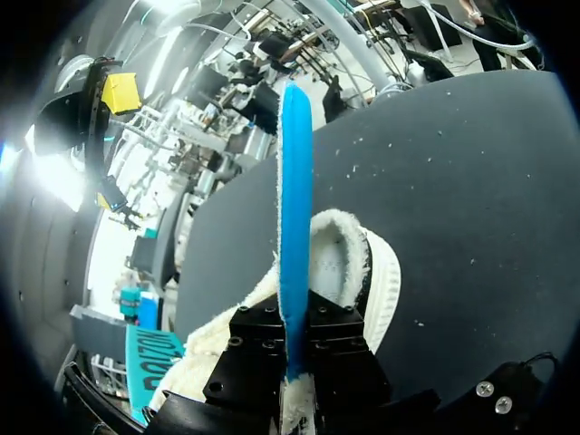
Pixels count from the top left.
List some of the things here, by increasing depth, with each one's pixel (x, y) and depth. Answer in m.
1. white fleece-lined shoe: [351, 265]; 0.097 m
2. black office chair: [207, 84]; 1.543 m
3. black office chair: [262, 106]; 1.788 m

